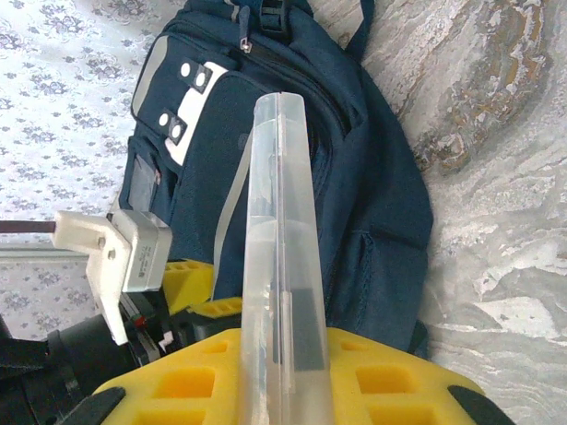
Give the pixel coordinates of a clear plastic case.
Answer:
[279,219]

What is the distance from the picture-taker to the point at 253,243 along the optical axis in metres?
0.09

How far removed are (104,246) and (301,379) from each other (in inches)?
7.27

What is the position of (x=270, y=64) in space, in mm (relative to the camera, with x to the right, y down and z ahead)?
(-11, -121, 293)

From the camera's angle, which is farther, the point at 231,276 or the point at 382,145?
the point at 231,276

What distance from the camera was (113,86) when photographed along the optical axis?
0.58 meters

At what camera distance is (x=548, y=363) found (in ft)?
0.57

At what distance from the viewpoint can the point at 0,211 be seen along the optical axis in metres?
0.76

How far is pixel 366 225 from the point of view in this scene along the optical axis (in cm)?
21.0

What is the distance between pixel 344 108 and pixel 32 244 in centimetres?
96.5

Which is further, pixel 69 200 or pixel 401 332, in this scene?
pixel 69 200

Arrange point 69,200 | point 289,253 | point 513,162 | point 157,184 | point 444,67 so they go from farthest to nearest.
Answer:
point 69,200 > point 157,184 > point 444,67 > point 513,162 > point 289,253

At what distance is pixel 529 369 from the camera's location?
0.18 meters

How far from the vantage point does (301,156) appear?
107mm

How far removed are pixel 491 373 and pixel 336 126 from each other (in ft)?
0.54

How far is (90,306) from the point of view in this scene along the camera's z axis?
93.1 cm

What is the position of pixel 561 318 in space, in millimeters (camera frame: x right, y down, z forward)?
(133, 51, 171)

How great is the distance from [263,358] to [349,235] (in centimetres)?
14.7
